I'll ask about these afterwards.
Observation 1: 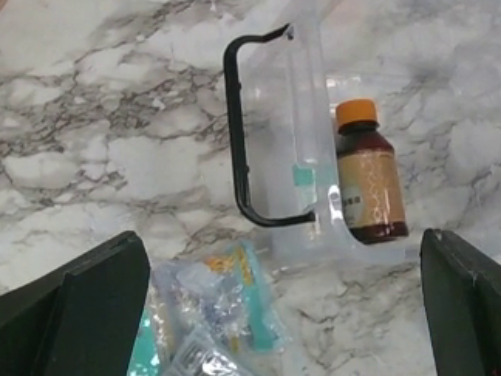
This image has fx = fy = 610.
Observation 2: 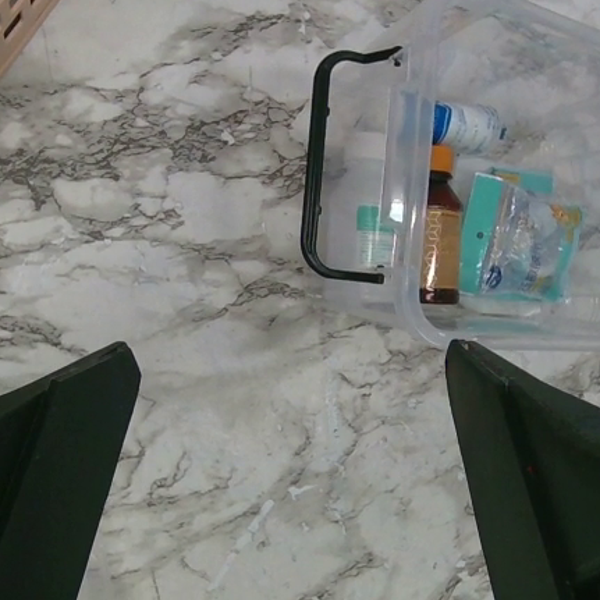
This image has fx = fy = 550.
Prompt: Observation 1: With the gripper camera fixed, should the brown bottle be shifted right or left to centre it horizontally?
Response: Left

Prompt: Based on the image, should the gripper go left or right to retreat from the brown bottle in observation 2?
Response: Left

